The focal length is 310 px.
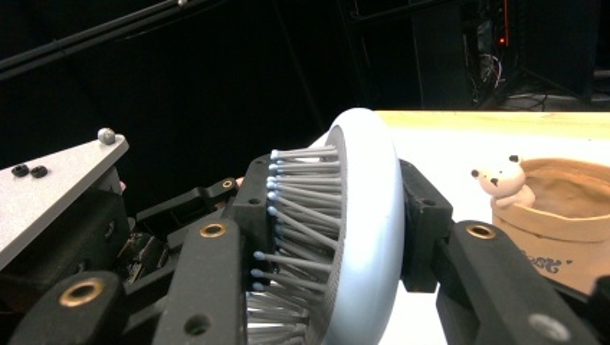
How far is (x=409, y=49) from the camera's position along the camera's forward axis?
1.344 meters

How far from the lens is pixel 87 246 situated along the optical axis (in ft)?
0.435

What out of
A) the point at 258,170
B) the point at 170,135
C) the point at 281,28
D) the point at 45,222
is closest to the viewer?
the point at 258,170

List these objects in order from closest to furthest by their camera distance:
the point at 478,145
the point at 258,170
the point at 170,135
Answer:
the point at 258,170, the point at 478,145, the point at 170,135

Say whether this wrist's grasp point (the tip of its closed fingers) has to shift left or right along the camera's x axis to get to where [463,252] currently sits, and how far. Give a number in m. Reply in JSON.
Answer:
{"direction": "right", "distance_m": 0.024}

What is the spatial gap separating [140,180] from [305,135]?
74.4 cm

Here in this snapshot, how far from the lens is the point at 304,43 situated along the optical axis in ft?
4.582

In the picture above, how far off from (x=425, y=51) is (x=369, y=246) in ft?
4.885

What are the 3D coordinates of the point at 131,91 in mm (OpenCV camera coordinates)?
(-551, -259, 992)

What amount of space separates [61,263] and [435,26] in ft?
5.003

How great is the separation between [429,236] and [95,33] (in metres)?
1.116

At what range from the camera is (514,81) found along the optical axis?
1.677m

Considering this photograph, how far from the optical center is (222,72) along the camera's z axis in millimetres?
1173

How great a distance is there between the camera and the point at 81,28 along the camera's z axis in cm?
88.6

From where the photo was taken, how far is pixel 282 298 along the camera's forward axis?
8.1 centimetres

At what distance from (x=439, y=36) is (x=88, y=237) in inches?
60.43

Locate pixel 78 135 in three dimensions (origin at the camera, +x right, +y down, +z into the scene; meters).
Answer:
(-0.682, -0.110, 0.937)

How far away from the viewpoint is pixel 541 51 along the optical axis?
1.502m

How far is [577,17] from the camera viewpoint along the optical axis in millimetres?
1273

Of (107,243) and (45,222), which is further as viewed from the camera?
(107,243)

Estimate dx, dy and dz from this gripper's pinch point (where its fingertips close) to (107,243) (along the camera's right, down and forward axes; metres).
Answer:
(-0.101, 0.027, 0.034)

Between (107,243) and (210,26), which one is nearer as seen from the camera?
(107,243)

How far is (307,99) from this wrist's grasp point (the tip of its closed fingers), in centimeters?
139.7

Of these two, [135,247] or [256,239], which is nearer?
[256,239]

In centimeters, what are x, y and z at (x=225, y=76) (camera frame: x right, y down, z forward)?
(-30.0, -36.2, 118.4)

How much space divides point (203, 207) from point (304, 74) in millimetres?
1340

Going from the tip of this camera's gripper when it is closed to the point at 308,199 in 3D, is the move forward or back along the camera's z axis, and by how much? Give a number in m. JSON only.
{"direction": "back", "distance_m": 0.025}
